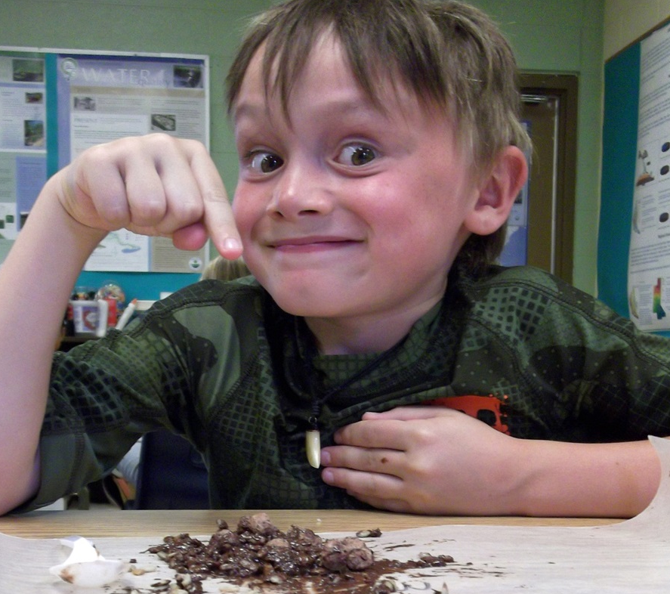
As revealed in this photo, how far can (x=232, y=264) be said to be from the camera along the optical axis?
1646 mm

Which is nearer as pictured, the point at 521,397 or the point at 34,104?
the point at 521,397

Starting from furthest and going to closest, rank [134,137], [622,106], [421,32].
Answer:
[622,106], [421,32], [134,137]

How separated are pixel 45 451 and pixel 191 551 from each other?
0.95ft

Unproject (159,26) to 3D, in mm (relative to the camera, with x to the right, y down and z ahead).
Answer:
(-779, -1201, 3283)

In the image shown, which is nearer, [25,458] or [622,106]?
[25,458]

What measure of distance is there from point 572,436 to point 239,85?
23.0 inches

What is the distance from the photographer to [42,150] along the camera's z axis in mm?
3262

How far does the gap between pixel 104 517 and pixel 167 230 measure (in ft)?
0.83

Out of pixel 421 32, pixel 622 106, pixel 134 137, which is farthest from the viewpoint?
pixel 622 106

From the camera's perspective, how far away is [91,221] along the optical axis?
70 centimetres

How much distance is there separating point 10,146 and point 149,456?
2380mm

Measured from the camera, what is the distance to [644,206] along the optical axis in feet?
9.84

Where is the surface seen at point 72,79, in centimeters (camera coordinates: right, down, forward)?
(-115, -96, 325)

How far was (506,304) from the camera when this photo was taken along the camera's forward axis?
34.4 inches

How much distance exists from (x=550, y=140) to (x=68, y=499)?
2.58 metres

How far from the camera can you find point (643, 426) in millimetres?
841

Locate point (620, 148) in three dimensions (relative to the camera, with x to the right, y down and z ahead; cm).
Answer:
(124, -64, 323)

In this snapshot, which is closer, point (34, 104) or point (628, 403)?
point (628, 403)

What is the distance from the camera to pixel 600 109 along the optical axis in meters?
3.45

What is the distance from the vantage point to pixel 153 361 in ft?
2.77

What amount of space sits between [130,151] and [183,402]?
35 centimetres

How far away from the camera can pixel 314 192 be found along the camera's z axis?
0.70 metres
